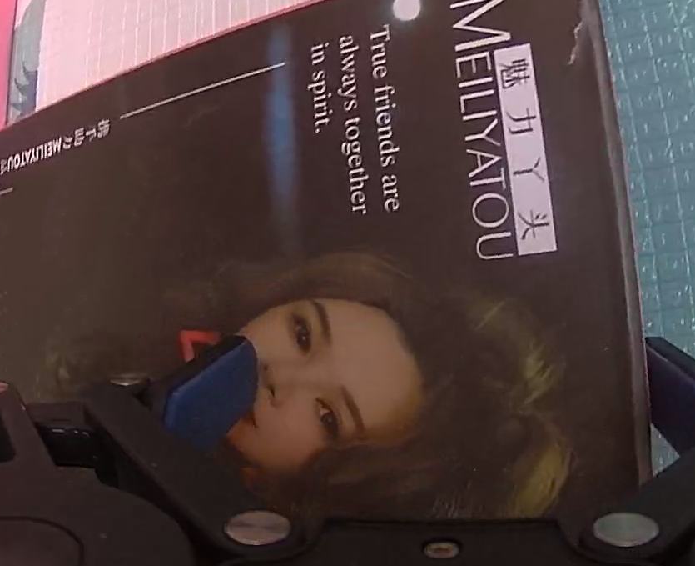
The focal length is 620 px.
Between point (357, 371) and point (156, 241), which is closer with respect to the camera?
point (357, 371)

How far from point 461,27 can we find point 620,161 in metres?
0.044

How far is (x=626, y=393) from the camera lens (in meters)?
0.108

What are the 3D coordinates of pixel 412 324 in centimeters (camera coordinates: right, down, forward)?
(1.3, 0.9, 12.9)

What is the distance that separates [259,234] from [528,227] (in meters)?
0.065

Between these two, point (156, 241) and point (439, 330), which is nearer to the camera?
point (439, 330)

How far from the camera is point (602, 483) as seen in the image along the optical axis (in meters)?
0.110

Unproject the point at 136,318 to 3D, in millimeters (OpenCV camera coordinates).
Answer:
(-62, 11, 173)

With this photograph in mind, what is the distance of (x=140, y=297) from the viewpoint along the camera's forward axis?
0.563ft

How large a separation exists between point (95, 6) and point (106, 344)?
0.170 metres

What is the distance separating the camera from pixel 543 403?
0.379 feet

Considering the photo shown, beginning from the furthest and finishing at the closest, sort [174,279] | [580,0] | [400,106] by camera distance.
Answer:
[174,279] → [400,106] → [580,0]

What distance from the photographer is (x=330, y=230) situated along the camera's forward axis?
13.9 centimetres

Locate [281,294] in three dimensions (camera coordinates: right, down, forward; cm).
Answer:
(-1.6, 0.3, 14.6)

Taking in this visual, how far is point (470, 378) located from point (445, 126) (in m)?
0.052

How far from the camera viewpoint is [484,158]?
12.1cm

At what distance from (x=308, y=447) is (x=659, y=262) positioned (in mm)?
99

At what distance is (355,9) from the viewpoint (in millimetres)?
135

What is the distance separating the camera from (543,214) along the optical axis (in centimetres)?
11.6

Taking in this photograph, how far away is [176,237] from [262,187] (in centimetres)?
3.2

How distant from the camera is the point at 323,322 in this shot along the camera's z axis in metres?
0.140

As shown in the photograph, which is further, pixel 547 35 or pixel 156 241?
pixel 156 241

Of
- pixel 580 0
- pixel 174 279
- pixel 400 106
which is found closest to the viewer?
pixel 580 0
